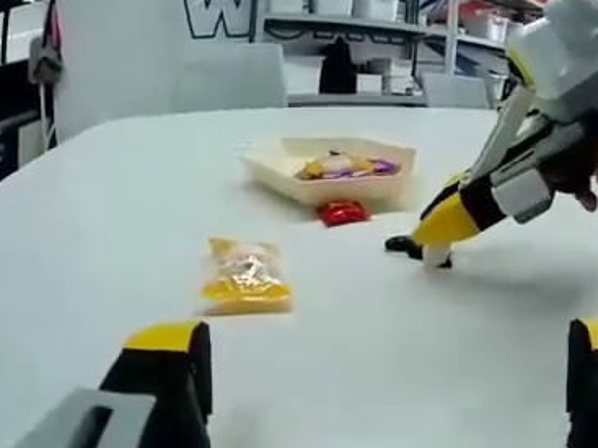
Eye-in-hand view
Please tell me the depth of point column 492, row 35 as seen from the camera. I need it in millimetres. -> 2369 mm
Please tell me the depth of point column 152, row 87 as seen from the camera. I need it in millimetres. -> 2386 mm
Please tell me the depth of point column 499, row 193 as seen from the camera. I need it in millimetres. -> 169 mm
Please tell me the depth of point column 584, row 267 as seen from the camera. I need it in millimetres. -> 205 mm
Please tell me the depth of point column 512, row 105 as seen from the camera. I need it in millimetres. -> 176 mm
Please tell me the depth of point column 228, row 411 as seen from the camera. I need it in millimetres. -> 139 mm
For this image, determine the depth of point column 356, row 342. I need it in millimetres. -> 178 mm
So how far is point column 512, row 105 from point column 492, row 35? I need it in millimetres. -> 3127 mm
